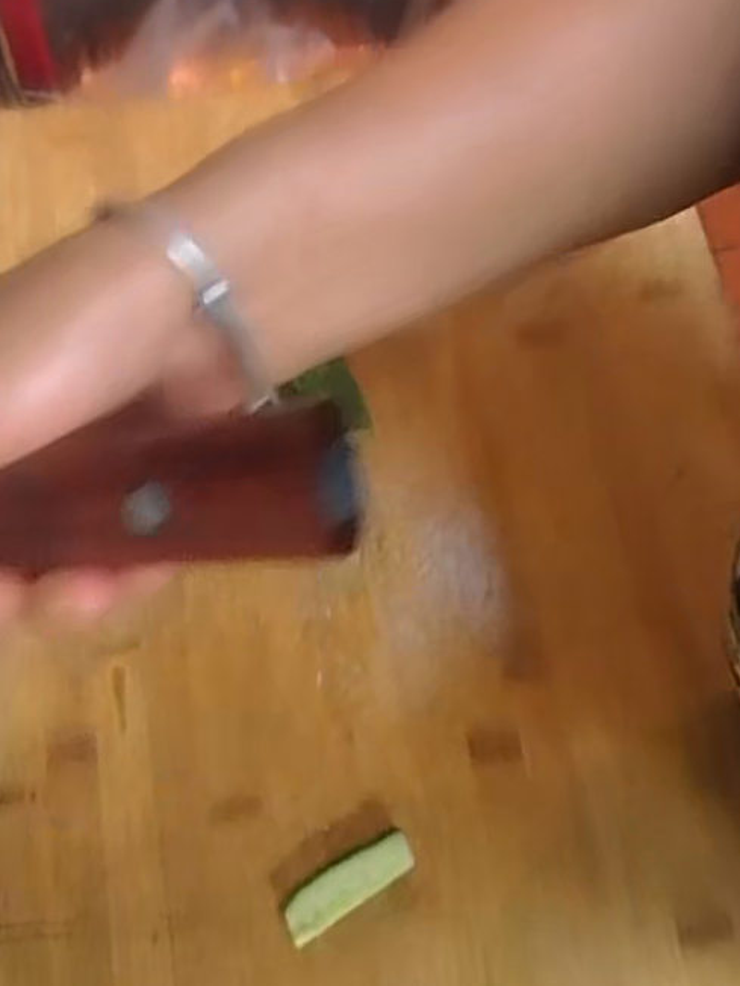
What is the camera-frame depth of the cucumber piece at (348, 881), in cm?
36.5
